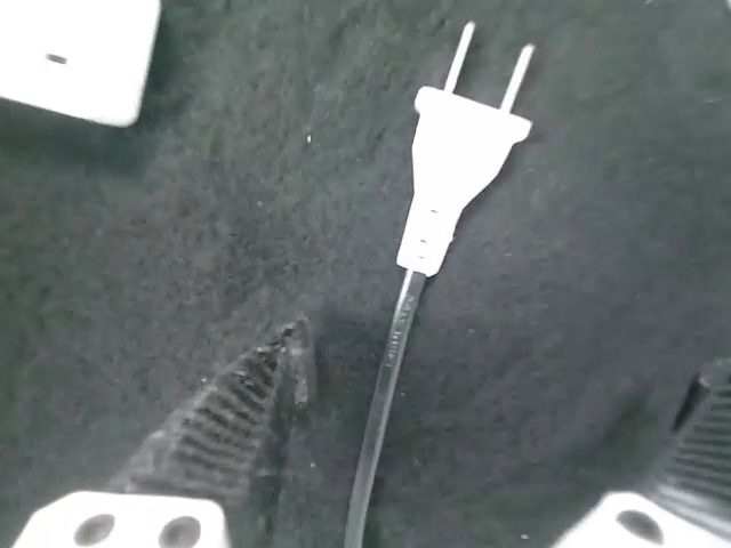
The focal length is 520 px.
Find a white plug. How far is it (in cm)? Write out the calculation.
Pixel: (465, 137)
Edges: (418, 123), (496, 175)
Size in the image = √((496 - 418)² + (175 - 123)²) = 94 px
Actual size ≈ 2.2 cm
Distance from the camera = focal length · actual size / size in the image = 520 · 2.2 / 94 = 12.2 cm
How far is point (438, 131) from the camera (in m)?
0.119
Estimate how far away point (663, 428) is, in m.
0.138
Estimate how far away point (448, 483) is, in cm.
13.8
